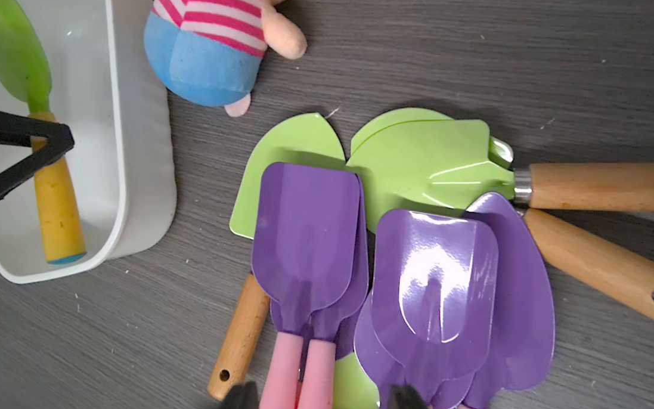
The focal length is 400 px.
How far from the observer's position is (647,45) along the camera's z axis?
0.685ft

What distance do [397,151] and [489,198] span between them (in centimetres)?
6.2

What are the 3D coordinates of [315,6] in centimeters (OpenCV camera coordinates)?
(-0.9, -13.9, 29.2)

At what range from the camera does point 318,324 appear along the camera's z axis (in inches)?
10.24

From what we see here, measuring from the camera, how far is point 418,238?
0.753 ft

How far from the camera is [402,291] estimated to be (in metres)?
0.236

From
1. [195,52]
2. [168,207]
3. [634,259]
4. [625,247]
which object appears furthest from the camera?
[168,207]

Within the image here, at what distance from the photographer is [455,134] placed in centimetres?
23.3

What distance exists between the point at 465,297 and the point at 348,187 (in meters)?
0.090

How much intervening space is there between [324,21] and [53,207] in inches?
8.82

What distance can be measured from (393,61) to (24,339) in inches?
17.29

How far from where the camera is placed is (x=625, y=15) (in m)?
0.213

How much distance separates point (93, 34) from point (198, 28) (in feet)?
0.712

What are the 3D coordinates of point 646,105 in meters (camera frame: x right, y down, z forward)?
(0.170, -0.050, 0.209)

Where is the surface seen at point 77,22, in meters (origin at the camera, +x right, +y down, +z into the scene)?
(-0.251, -0.171, 0.394)

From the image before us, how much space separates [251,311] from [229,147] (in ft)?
0.398

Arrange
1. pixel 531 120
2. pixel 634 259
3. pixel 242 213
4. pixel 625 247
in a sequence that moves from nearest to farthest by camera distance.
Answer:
pixel 634 259, pixel 625 247, pixel 531 120, pixel 242 213

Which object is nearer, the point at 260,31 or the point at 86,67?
the point at 260,31

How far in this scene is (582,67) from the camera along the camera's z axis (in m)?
0.221

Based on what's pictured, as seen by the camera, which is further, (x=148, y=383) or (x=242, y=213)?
(x=148, y=383)

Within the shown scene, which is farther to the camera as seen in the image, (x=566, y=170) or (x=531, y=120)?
(x=531, y=120)

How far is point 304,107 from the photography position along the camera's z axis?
0.293 m

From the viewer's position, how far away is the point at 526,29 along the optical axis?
23.3 centimetres
